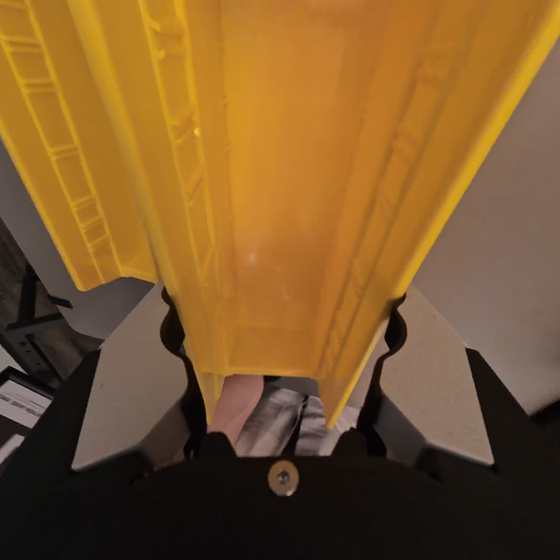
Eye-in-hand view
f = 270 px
Tell me the distance from the viewpoint to the surface at 156,409. [mm] Number only.
66
What's the z-distance of the surface at 71,210 from the camera? [mm] Number only.
265
Guess how far the surface at 292,542 is from the lens. [mm] Number only.
40
Judging by depth only, is the surface at 346,486 nearer to the viewer than the surface at 256,310? Yes or no?
Yes.
Depth reading at the surface at 20,37? [mm] Number only.
202
The surface at 346,486 is how far from the surface at 20,37? [mm] Number only.
325
How far away from the viewer does the surface at 213,352 sit? [mm] Number only.
181
